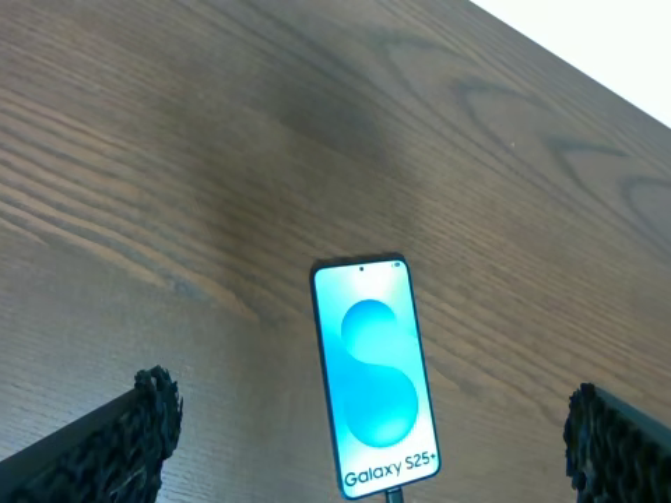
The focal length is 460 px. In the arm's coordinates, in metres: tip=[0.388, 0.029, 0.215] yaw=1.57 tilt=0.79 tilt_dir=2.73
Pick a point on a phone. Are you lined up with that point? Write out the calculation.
Phone: pixel (386, 449)
Spot straight below the gripper: (242, 380)
Error right in the picture ≈ 0.097 m
Error up in the picture ≈ -0.045 m
Picture right, in the arm's axes = (cos(yaw), sin(yaw)) = (cos(1.57), sin(1.57)) = (0.001, 1.000)
Picture up, in the arm's axes = (-sin(yaw), cos(yaw)) = (-1.000, 0.001)
Move = error right × picture right + error up × picture up = 0.097 × (0.001, 1.000) + (-0.045) × (-1.000, 0.001) = (0.045, 0.097) m
Target = tip + move = (0.388, 0.029) + (0.045, 0.097) = (0.433, 0.126) m
Length of the move = √(0.045² + 0.097²) = 0.107 m
Lined up (within 0.02 m)? 0.107 ≥ 0.02, so no
